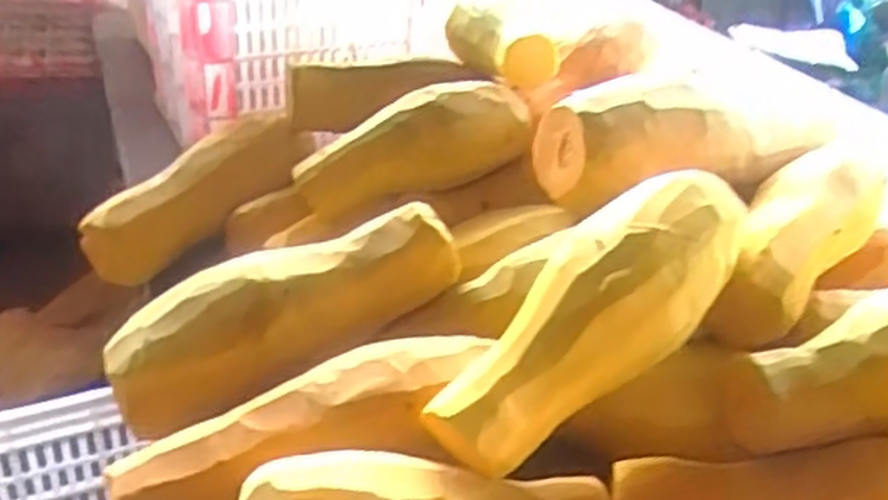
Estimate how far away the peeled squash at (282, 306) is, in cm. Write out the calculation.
Edge pixels: (114, 393), (446, 227)
True size ≈ 32.7 cm
Apparent size = √((446 - 114)² + (393 - 227)²) = 371 px
Focal length ≈ 890 px
Depth = focal length · true size / apparent size = 890 · 32.7 / 371 = 78.4 cm
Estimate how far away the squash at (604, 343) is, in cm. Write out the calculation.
Edge pixels: (726, 183), (455, 457)
True size ≈ 27.9 cm
Apparent size = √((726 - 455)² + (457 - 183)²) = 385 px
Depth = focal length · true size / apparent size = 890 · 27.9 / 385 = 64.5 cm
